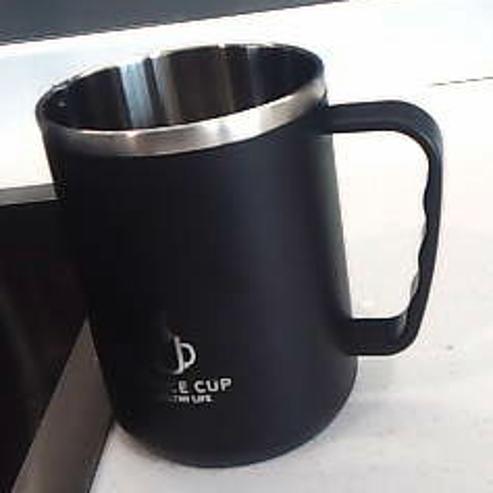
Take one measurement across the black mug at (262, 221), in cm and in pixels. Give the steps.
Actual span: about 12.6 cm
Endpoints: (218, 47), (316, 432)
Span in pixels = sqrt((316 - 218)^2 + (432 - 47)^2) = 397 px
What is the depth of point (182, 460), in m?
0.287
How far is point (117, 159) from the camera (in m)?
0.240
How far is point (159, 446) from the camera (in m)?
0.287
